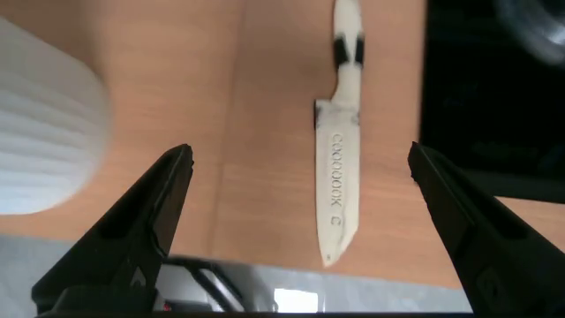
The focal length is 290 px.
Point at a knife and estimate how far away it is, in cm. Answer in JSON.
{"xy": [336, 111], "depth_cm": 30.2}
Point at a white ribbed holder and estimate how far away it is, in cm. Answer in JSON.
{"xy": [54, 96], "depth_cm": 23.4}
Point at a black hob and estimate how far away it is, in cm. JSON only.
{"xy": [493, 93], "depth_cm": 31.5}
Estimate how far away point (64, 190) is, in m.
0.268
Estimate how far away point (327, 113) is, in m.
0.301
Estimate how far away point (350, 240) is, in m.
0.289
